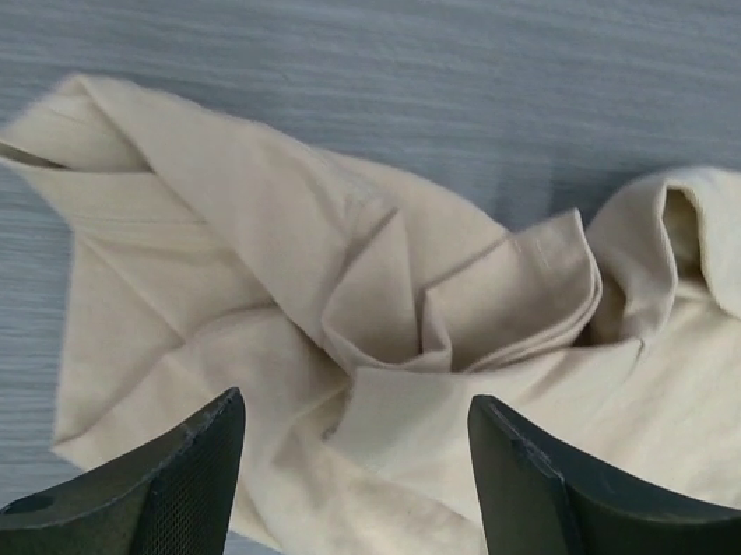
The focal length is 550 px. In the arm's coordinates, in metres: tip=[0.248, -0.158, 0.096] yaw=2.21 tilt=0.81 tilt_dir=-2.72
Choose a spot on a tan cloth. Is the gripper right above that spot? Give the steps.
Tan cloth: at (323, 283)
Spot straight below the gripper: (324, 369)
Gap right in the picture ≈ 0.000 m
Gap up in the picture ≈ 0.034 m
Picture right, in the arm's axes = (cos(yaw), sin(yaw)) = (cos(2.21), sin(2.21)) = (-0.597, 0.803)
Picture up, in the arm's axes = (-sin(yaw), cos(yaw)) = (-0.803, -0.597)
Move = gap right × picture right + gap up × picture up = 0.000 × (-0.597, 0.803) + 0.034 × (-0.803, -0.597) = (-0.027, -0.020) m
Goal = tip + move = (0.248, -0.158) + (-0.027, -0.020) = (0.221, -0.178) m
Length of the move = √((-0.027)² + (-0.020)²) = 0.034 m
Lined up (within 0.02 m)? 0.034 ≥ 0.02, so no
